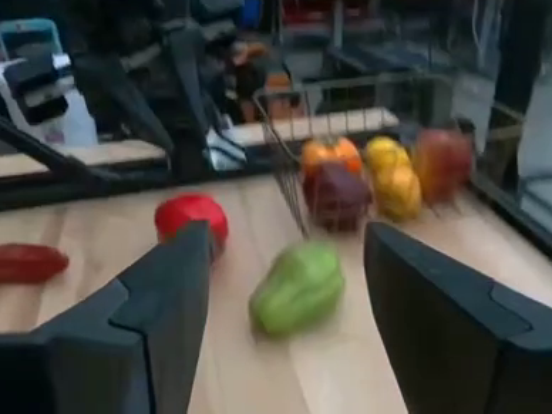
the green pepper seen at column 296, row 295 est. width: 9.1cm
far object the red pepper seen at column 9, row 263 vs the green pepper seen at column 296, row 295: the red pepper
